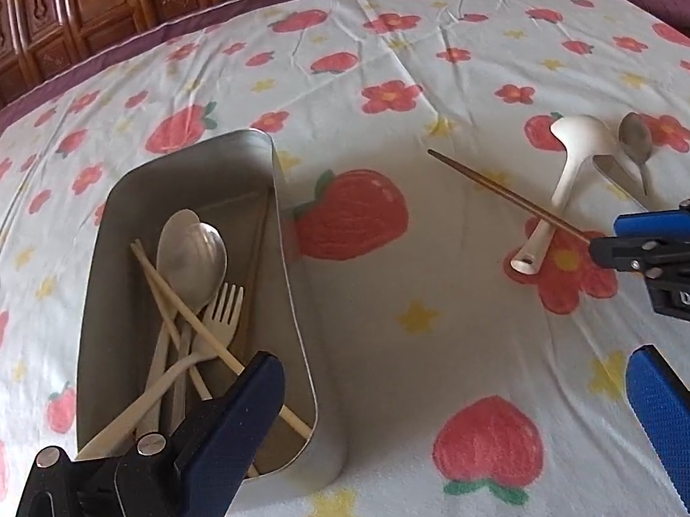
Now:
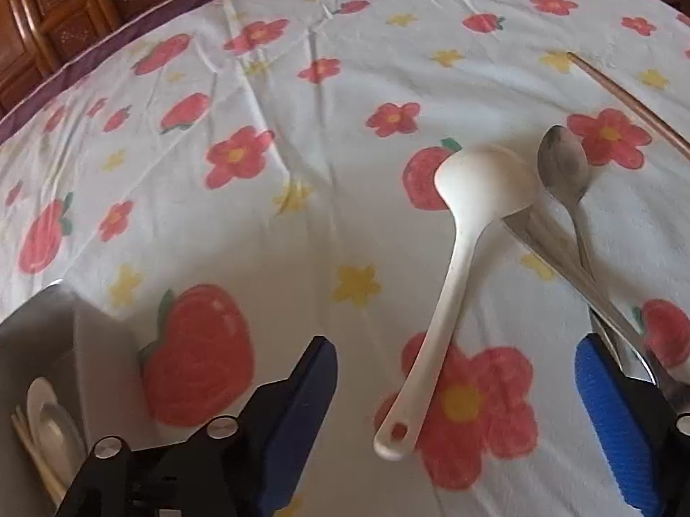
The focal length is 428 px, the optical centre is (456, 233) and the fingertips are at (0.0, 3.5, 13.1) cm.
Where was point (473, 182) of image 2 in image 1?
[581, 129]
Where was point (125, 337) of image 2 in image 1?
[287, 193]
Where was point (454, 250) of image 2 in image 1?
[565, 168]
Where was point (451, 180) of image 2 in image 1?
[564, 128]
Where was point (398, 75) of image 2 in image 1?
[516, 68]
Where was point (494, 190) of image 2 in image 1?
[593, 137]
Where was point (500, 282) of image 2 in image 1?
[592, 196]
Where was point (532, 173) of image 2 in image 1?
[616, 138]
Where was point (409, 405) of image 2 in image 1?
[534, 249]
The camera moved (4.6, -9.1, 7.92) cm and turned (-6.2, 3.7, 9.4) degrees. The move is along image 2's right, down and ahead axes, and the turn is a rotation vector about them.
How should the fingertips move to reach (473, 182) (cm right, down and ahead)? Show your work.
Same point in image 1: (581, 129)
Lens distortion: small
Corrected for the turn = (581, 129) rotated by (6.2, -3.7, -9.4) degrees = (533, 63)
Disparity in y = 63 − 182 = -119 px
Pixels from centre = 63 − 233 = -170 px
Depth = (focal length × move down − pixels from centre × move ahead) / disparity = (428 × (-9.1) − (-170) × 7.92) / (-119) = (-3894.8 − (-1346.4)) / (-119) = -2548.4 / (-119) = 21.4 cm
Right of the camera = (x − centre x) × depth / focal length = (473 − 456) × 21.4 / 428 = 0.8 cm
Down from the camera = (y − centre y) × depth / focal length = (182 − 233) × 21.4 / 428 = -2.5 cm
From the fingertips = (right, down, depth) − fingertips = (0.8, -2.5, 21.4) − (0.0, 3.5, 13.1) = (0.8, -6.0, 8.3) cm
Would closing now pinch that exact spot? no
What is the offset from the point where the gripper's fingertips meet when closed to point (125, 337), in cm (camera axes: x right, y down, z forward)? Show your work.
Same point in image 1: (287, 193)
Lens distortion: too large to triangulate
Estimated depth ≈ 17.5 cm
Right of the camera ≈ -17.9 cm
Down from the camera ≈ 5.6 cm
From the fingertips = (right, down, depth) − fingertips = (-17.9, 5.6, 17.5) − (0.0, 3.5, 13.1) = (-17.9, 2.1, 4.4) cm
Would closing now pinch that exact spot? no
